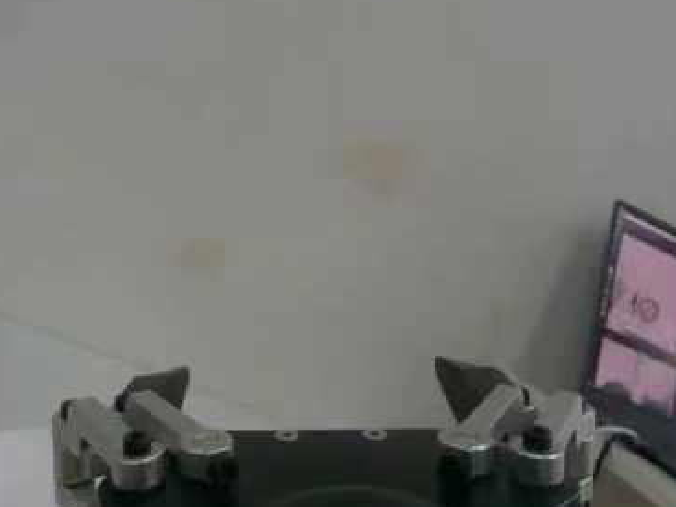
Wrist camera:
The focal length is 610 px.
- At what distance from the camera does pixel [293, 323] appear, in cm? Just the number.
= 71.2
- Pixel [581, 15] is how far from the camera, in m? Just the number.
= 0.742
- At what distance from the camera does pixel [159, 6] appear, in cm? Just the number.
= 62.5
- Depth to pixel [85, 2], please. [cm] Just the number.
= 60.7
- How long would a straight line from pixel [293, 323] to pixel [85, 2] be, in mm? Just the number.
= 415
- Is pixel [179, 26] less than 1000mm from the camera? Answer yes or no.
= yes
